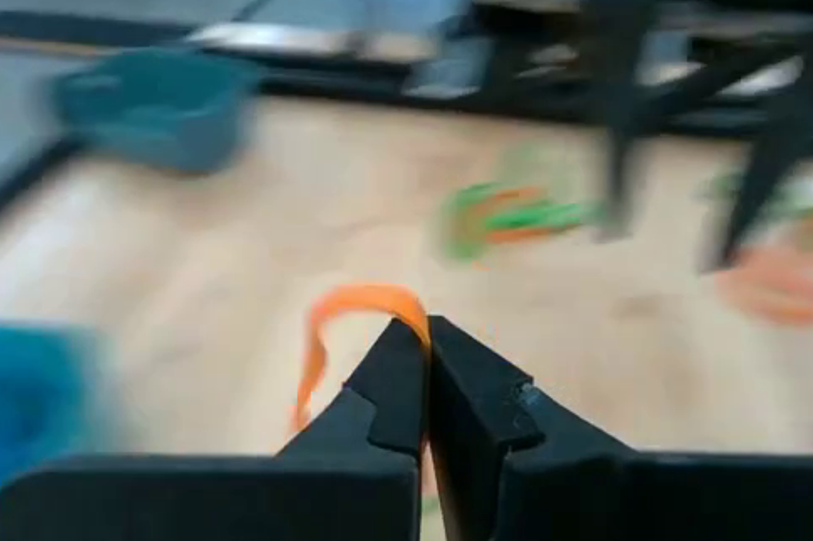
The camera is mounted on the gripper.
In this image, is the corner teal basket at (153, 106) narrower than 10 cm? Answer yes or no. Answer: No
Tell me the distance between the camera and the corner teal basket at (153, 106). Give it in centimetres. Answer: 52.7
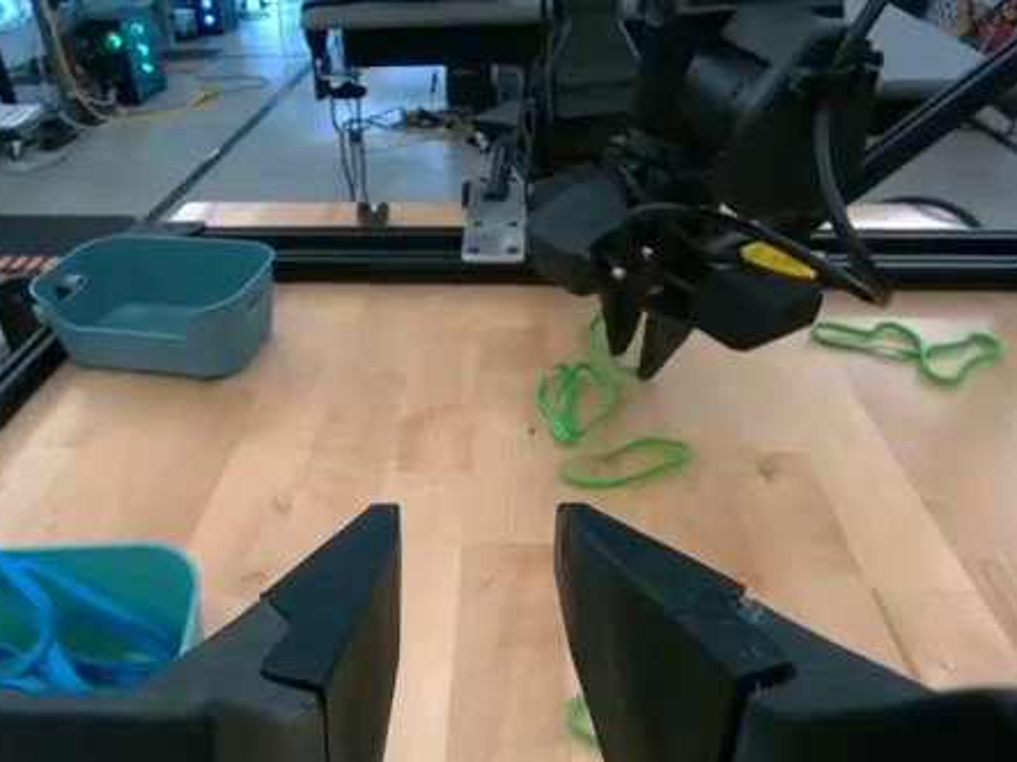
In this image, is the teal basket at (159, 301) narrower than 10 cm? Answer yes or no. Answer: No
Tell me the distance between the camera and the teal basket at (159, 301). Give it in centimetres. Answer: 57.9
